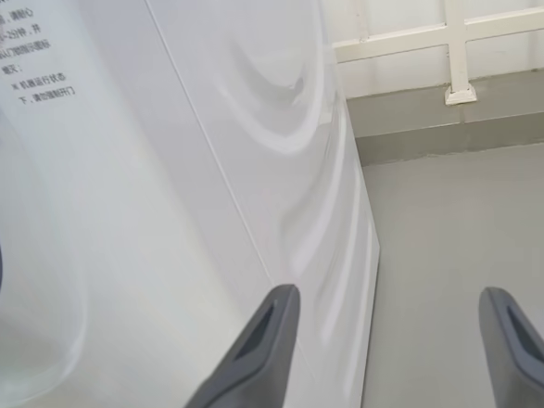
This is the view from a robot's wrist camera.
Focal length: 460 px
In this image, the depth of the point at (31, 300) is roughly 0.35 m.
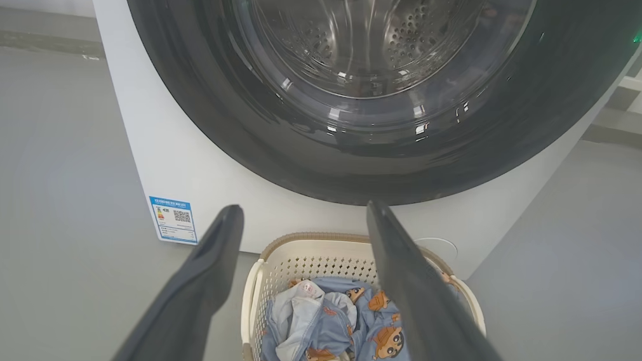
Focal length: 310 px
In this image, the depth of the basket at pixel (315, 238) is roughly 0.48 m.
